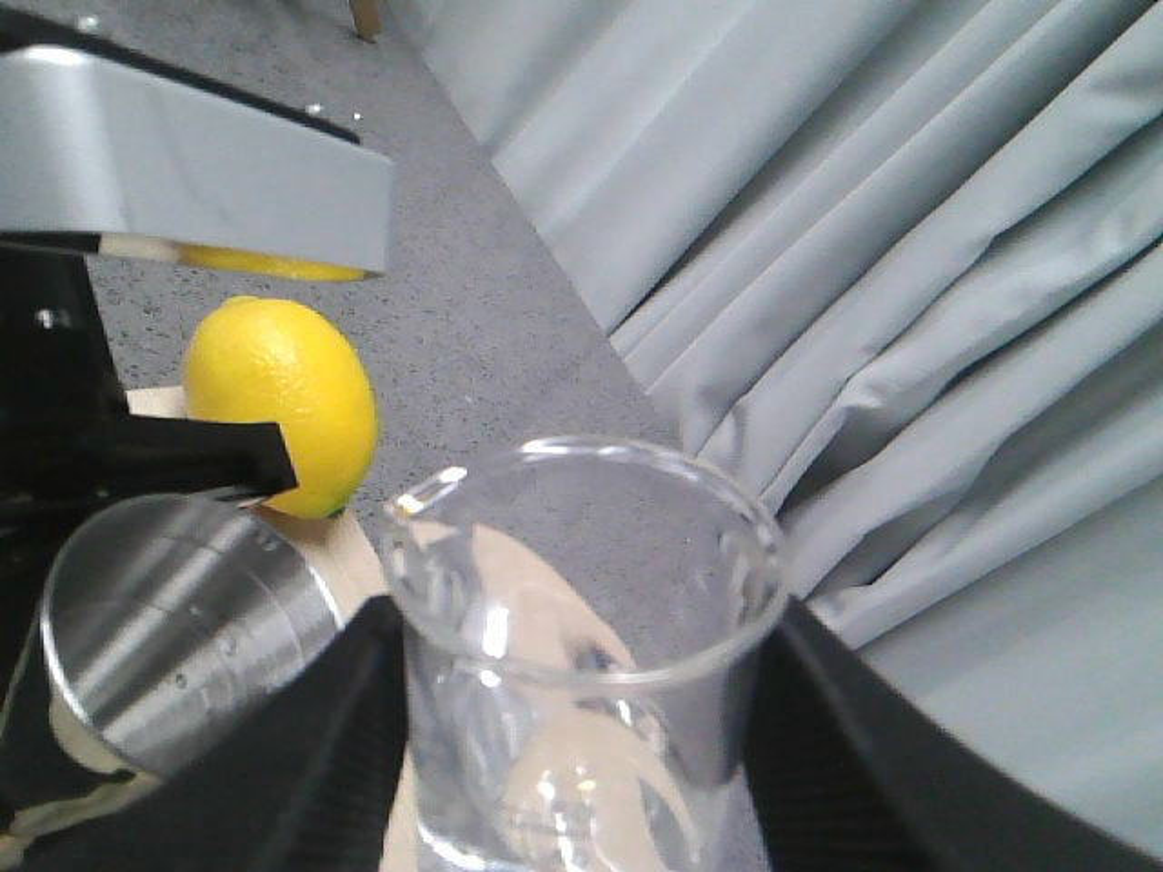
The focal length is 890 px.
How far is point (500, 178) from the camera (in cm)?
74.2
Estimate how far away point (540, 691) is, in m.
0.094
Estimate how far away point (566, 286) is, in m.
0.700
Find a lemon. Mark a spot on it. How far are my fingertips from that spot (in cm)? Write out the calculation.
Where the fingertips would meet: at (593, 658), depth ~ 11.7 cm
Lemon: at (264, 358), depth ~ 31.2 cm
Forward = object depth - fingertip depth = 31.2 - 11.7 = 19.5 cm
Right of the fingertips ~ -11.4 cm
Down from the fingertips ~ -5.2 cm
Distance = sqrt(forward**2 + right**2 + down**2) = sqrt(19.5**2 + (-11.4)**2 + (-5.2)**2) = 23.2 cm
